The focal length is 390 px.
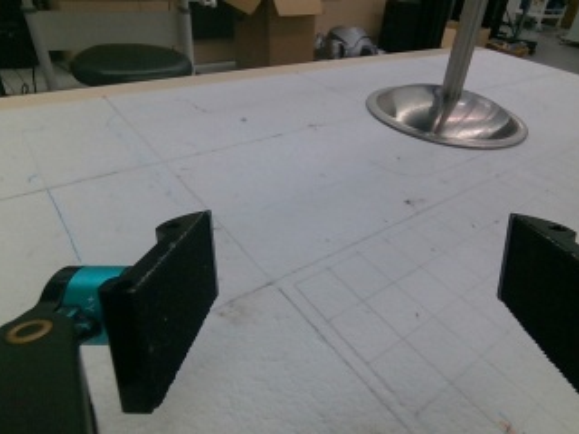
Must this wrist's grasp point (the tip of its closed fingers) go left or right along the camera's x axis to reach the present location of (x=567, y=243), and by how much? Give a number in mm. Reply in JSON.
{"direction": "right", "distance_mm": 40}

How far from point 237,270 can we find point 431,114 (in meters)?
0.240

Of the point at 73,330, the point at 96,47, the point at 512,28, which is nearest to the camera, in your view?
the point at 73,330

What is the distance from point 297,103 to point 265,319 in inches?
9.71

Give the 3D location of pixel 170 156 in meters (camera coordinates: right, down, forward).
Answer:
(-0.076, -0.039, 0.262)

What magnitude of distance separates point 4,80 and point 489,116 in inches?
91.67

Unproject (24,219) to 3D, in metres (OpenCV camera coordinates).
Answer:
(-0.128, 0.001, 0.201)

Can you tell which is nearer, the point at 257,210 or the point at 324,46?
the point at 257,210

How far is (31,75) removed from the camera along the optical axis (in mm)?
2096

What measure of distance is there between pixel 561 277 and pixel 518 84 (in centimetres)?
49.8

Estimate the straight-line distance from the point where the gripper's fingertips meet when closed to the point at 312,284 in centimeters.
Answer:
6.6

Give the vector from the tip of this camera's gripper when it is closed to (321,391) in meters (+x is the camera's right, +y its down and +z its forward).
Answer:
(-0.008, 0.052, 0.021)

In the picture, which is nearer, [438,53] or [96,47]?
[438,53]

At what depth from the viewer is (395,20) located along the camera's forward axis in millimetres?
2908

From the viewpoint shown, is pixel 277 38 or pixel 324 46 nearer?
pixel 277 38

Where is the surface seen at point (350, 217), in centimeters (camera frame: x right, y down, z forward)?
(3.4, 0.0, 21.7)

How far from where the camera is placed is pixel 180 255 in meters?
0.083

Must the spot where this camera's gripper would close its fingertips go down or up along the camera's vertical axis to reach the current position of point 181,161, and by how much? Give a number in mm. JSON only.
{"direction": "up", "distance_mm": 43}

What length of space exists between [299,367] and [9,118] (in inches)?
10.99

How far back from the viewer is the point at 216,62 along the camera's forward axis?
259.6 cm

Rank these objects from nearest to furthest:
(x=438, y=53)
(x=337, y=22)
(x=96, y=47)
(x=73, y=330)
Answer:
(x=73, y=330)
(x=438, y=53)
(x=96, y=47)
(x=337, y=22)

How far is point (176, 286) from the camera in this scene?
81 mm

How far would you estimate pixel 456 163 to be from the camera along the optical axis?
28.2 centimetres

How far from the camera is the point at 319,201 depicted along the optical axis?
229mm

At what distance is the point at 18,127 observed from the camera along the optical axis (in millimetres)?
280

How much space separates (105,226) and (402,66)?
433 millimetres

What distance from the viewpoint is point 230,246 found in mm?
192
